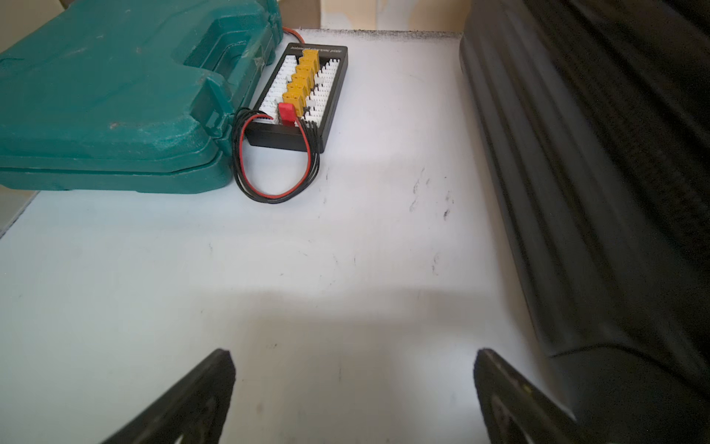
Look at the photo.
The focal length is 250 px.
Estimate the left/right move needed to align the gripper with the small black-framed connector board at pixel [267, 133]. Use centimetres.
left 7.0
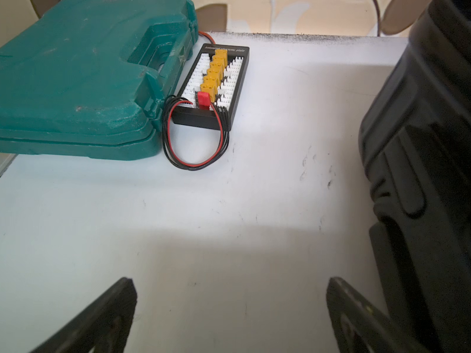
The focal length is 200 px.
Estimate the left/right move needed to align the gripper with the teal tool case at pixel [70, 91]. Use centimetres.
left 13.3
